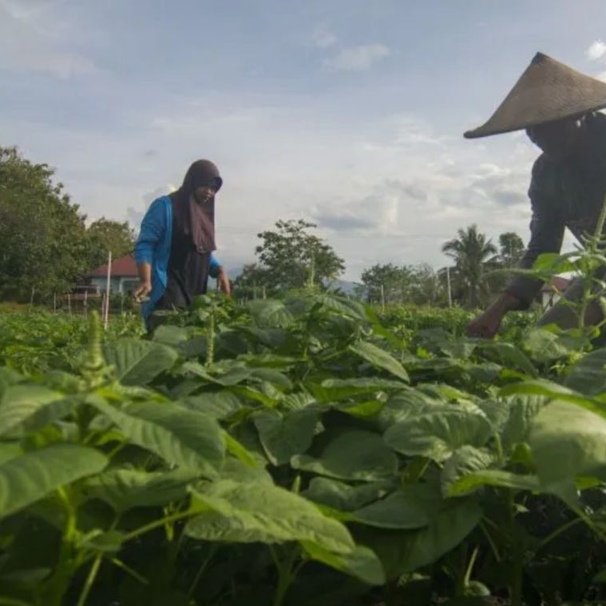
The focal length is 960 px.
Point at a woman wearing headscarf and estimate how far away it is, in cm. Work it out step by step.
Location: (179, 244)
Edges: (152, 329), (203, 159)
Size in pixels = √((203 - 152)² + (329 - 159)²) = 177 px
Actual size ≈ 70.1 cm
Distance = focal length × actual size / size in pixels = 960 × 70.1 / 177 = 380.2 cm
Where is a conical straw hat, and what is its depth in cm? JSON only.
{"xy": [551, 97], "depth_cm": 249.9}
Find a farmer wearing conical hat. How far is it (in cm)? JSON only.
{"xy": [580, 192], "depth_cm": 254.9}
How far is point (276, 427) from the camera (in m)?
1.250
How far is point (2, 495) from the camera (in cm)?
98.3
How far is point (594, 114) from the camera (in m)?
2.492
